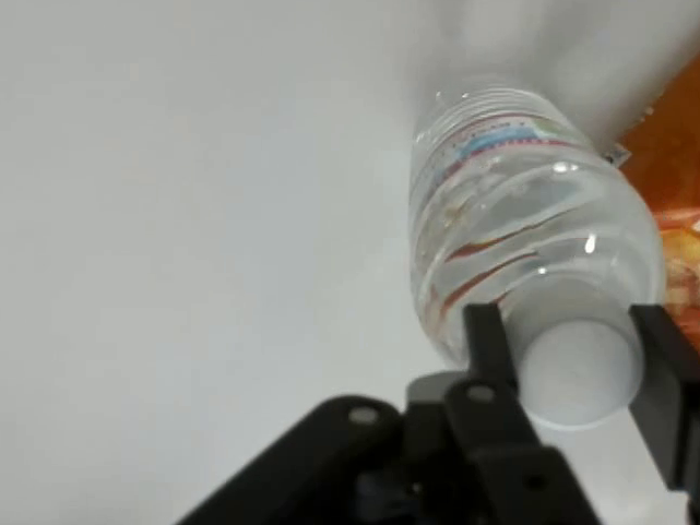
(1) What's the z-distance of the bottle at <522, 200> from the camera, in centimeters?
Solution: 19.0 centimeters
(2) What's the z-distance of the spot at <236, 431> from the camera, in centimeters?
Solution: 40.9 centimeters
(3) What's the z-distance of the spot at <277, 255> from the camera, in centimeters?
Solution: 37.0 centimeters
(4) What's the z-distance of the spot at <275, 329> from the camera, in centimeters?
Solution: 38.5 centimeters
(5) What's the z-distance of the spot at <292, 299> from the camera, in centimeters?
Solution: 37.8 centimeters
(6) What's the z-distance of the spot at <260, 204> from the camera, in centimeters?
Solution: 36.2 centimeters
